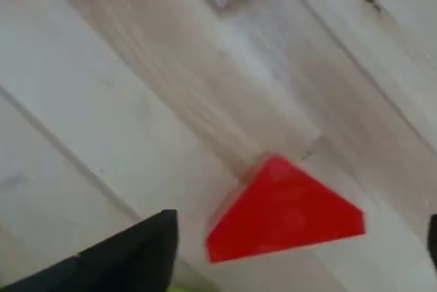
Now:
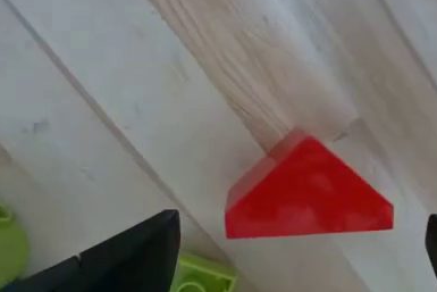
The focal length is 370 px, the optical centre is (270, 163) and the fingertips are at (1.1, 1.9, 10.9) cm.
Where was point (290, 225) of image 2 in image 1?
[269, 242]
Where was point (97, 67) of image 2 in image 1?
[68, 119]
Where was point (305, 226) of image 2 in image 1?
[284, 241]
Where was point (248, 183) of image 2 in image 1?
[223, 208]
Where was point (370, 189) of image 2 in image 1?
[341, 199]
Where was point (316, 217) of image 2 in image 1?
[293, 231]
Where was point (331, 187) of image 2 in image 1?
[304, 201]
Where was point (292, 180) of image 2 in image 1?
[264, 199]
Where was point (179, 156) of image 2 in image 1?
[155, 192]
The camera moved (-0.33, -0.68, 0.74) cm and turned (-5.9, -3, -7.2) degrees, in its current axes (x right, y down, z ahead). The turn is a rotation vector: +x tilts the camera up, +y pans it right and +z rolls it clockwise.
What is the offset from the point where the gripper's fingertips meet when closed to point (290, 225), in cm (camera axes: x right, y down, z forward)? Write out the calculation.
Same point in image 1: (269, 242)
Lens distortion: small
With the camera's turn undone = (269, 242) rotated by (5.9, 3, 7.2) degrees = (281, 203)
Disparity in y = 203 - 225 = -22 px
Pixels from centre = 203 - 163 = 40 px
Depth = (focal length × move down - pixels from centre × move ahead) / disparity = (370 × (-0.68) - 40 × 0.74) / (-22) = (-251.6 - 29.6) / (-22) = -281.2 / (-22) = 12.8 cm
Right of the camera = (x - centre x) × depth / focal length = (290 - 270) × 12.8 / 370 = 0.7 cm
Down from the camera = (y - centre y) × depth / focal length = (225 - 163) × 12.8 / 370 = 2.1 cm
Offset = (right, down, depth) - fingertips = (0.7, 2.1, 12.8) - (1.1, 1.9, 10.9) = (-0.4, 0.2, 1.9) cm
Between the fingers? no
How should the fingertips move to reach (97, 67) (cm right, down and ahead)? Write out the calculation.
Same point in image 1: (68, 119)
Lens distortion: small
With the camera's turn undone = (68, 119) rotated by (5.9, 3, 7.2) degrees = (98, 58)
Disparity in y = 58 - 67 = -9 px, too small to triangulate
Estimated depth ≈ 15.2 cm
Right of the camera = (x - centre x) × depth / focal length = (97 - 270) × 15.2 / 370 = -7.1 cm
Down from the camera = (y - centre y) × depth / focal length = (67 - 163) × 15.2 / 370 = -3.9 cm
Offset = (right, down, depth) - fingertips = (-7.1, -3.9, 15.2) - (1.1, 1.9, 10.9) = (-8.2, -5.8, 4.3) cm
Between the fingers? no
